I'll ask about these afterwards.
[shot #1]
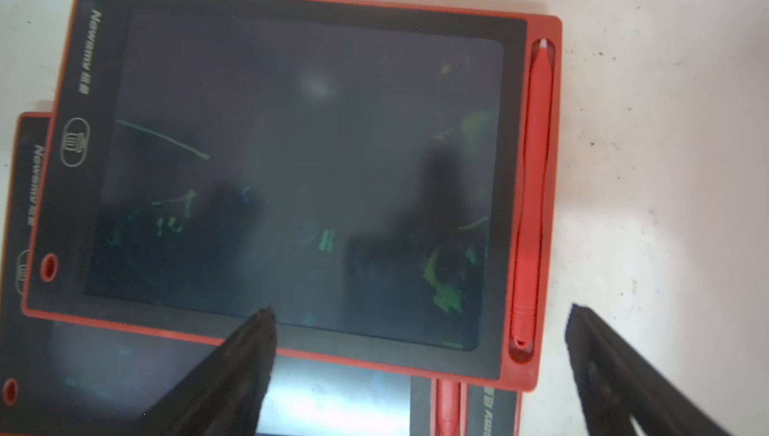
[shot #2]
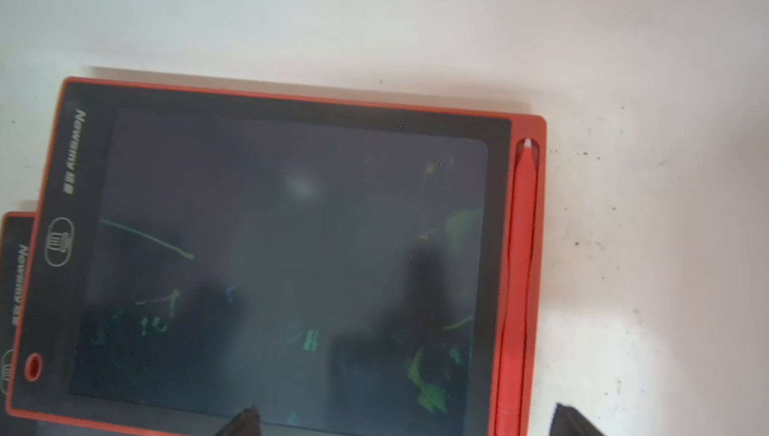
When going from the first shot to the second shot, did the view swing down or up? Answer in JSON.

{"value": "up"}

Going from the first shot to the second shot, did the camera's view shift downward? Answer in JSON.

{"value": "no"}

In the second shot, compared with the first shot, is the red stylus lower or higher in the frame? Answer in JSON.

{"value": "lower"}

